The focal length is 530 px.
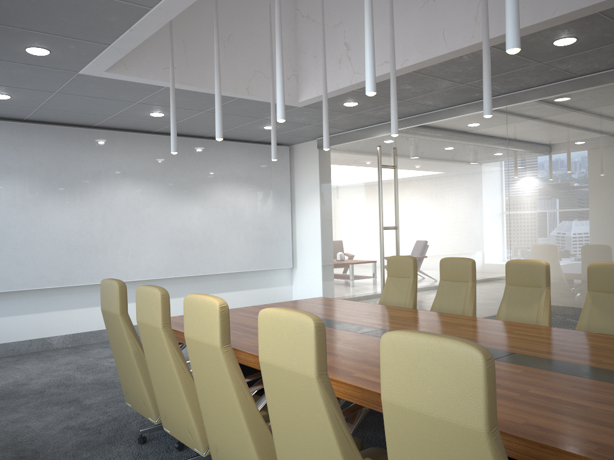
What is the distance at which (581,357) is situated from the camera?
3.39m

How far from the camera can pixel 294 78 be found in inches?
285

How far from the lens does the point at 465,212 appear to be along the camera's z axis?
25.4 feet

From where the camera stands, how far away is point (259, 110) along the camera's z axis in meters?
7.73

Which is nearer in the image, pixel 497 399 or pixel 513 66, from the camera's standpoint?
pixel 497 399

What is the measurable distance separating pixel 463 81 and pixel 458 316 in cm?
302

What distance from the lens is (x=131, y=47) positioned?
16.1 ft

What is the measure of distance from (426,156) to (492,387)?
275 inches

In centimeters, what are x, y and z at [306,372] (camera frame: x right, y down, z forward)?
(0, 61, 226)

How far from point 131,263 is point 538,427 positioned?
763 cm

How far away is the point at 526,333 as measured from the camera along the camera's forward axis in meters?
4.16

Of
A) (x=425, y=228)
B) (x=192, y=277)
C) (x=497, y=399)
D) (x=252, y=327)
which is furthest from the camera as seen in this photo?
(x=192, y=277)

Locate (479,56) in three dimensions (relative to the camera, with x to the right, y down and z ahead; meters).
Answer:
(1.78, -1.80, 5.50)

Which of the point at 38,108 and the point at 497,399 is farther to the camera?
the point at 38,108

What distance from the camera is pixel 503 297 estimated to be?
5304mm

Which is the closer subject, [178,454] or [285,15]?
[178,454]

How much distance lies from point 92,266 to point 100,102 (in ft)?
9.09

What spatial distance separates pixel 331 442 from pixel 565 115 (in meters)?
5.80

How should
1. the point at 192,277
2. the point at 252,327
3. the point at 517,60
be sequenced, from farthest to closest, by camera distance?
the point at 192,277 → the point at 517,60 → the point at 252,327

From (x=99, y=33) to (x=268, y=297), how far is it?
6978 mm

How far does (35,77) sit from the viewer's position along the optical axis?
5816mm

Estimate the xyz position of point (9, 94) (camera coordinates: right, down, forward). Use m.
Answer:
(-3.62, -1.65, 6.47)

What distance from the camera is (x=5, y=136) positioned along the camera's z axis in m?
7.71
